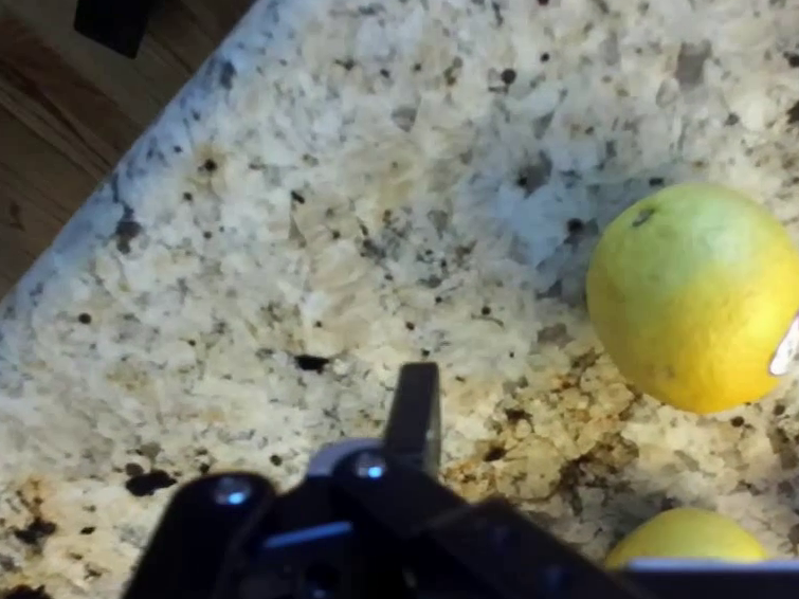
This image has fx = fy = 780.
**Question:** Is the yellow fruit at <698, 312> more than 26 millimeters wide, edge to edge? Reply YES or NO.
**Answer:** YES

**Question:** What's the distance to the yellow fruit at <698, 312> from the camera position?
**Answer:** Approximately 7.2 inches

